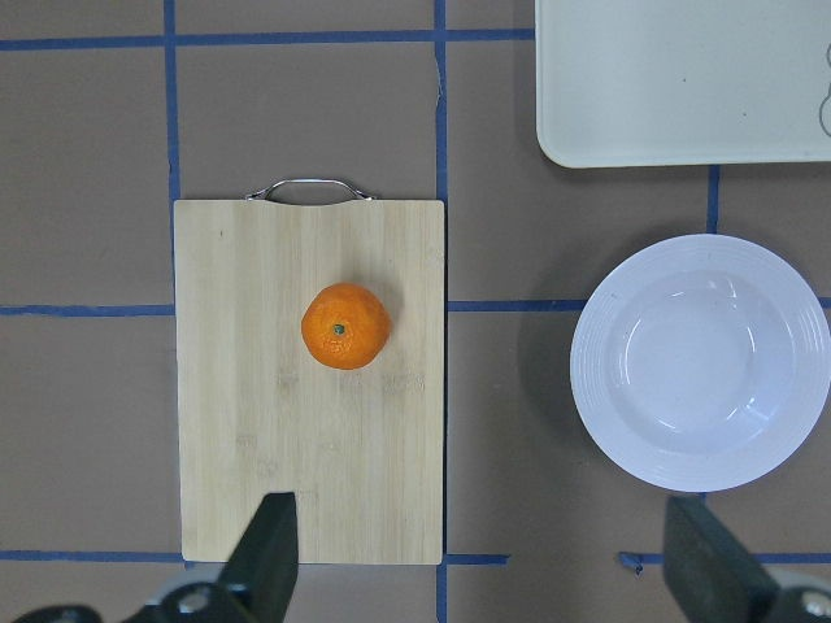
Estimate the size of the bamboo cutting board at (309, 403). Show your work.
Real size ≈ 32.7 cm
Edge pixels: (309, 207), (309, 561)
Size in the image = 561 − 207 = 354 px
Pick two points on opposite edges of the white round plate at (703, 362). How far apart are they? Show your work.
Real size ≈ 22.3 cm
Edge pixels: (700, 235), (700, 491)
Size in the image = 491 − 235 = 256 px
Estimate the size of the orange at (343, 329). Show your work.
Real size ≈ 7.1 cm
Edge pixels: (321, 363), (369, 291)
Size in the image = √((369 − 321)² + (363 − 291)²) = 87 px
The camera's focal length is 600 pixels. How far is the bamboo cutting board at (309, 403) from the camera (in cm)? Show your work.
Depth = focal length × real size / size in the image = 600 × 32.7 / 354 = 55.4 cm
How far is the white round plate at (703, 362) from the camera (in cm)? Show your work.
Depth = focal length × real size / size in the image = 600 × 22.3 / 256 = 52.3 cm
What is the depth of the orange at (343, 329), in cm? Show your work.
Depth = focal length × real size / size in the image = 600 × 7.1 / 87 = 49.0 cm
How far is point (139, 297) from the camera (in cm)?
55.7
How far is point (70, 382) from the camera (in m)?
0.565
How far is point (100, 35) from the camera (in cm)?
53.9
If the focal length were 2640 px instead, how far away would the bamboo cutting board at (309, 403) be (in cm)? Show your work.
Depth = focal length × real size / size in the image = 2640 × 32.7 / 354 = 243.9 cm
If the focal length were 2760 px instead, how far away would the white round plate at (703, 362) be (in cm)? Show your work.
Depth = focal length × real size / size in the image = 2760 × 22.3 / 256 = 240.4 cm
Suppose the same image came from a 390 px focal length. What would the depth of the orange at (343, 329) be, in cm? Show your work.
Depth = focal length × real size / size in the image = 390 × 7.1 / 87 = 31.8 cm
